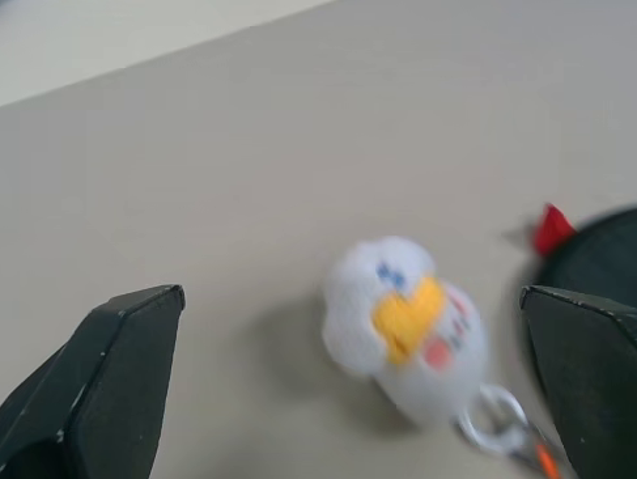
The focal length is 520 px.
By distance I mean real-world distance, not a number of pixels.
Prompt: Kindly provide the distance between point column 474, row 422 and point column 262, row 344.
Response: 8 centimeters.

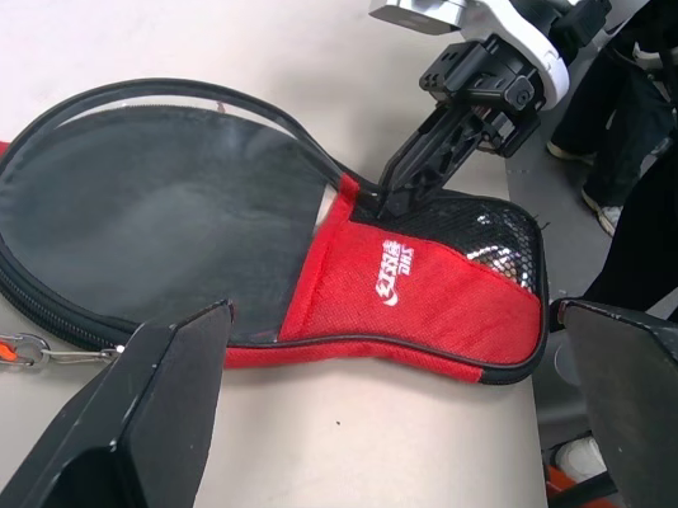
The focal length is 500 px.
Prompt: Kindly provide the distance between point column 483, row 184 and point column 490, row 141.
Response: 8 centimeters.

